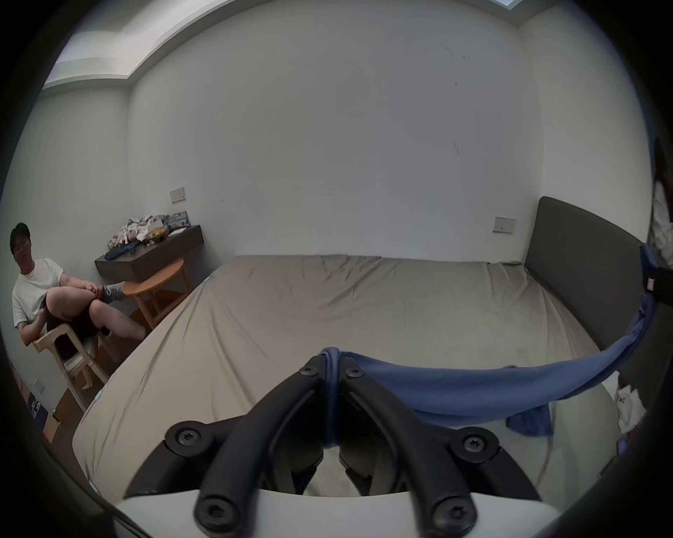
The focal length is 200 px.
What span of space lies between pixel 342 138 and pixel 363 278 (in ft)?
2.336

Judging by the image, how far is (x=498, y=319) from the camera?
60.7 cm

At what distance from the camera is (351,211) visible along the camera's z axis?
1.038m

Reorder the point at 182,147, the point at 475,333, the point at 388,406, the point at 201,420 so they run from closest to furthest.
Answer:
the point at 388,406
the point at 201,420
the point at 475,333
the point at 182,147

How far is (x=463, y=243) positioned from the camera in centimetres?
102.1

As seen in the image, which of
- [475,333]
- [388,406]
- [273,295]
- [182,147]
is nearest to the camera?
[388,406]

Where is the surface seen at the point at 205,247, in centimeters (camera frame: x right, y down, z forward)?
(-97.1, -16.5, 127.4)

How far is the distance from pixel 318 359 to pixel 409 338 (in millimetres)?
571

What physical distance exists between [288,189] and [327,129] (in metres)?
0.386

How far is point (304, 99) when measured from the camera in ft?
2.551

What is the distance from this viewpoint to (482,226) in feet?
3.124

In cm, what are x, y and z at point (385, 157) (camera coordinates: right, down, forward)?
(24.2, -56.8, 88.2)

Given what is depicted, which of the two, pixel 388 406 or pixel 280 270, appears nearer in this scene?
pixel 388 406

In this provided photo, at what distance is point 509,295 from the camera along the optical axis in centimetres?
73.1

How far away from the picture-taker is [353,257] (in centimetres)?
113.1

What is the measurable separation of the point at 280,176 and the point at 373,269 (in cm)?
71.4

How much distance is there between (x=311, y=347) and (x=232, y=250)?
99.6cm

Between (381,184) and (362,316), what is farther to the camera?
(381,184)

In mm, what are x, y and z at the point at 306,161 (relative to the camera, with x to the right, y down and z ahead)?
(-159, -569, 940)

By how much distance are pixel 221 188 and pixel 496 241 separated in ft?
5.739

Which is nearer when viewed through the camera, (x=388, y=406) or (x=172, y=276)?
(x=388, y=406)

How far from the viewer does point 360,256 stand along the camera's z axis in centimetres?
114.8

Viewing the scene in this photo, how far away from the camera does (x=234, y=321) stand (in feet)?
2.255
